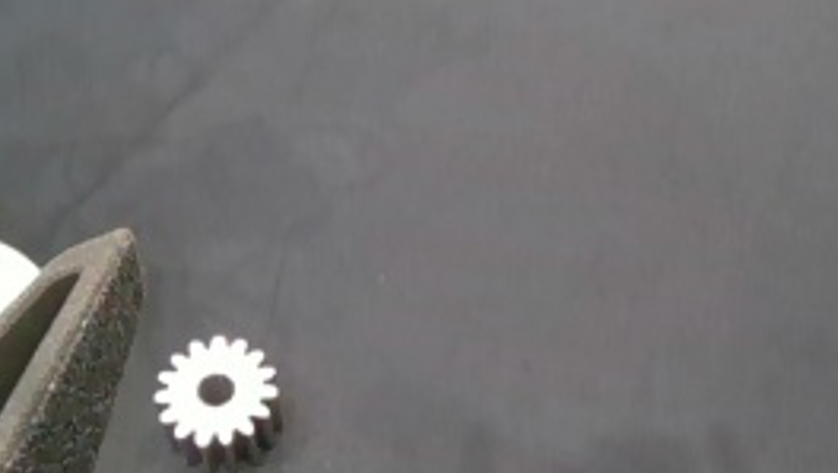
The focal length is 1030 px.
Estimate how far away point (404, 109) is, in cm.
55.8
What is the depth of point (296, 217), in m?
0.517
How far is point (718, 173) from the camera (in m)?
0.547
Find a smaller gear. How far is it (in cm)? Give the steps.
Position in the image: (217, 398)
Opposite edges: (209, 345), (228, 461)
Span in pixels = sqrt((228 - 209)**2 + (461 - 345)**2) = 118 px
Physical span ~ 5.1 cm
Distance = focal length * physical span / span in pixels = 1030 * 5.1 / 118 = 44.5 cm
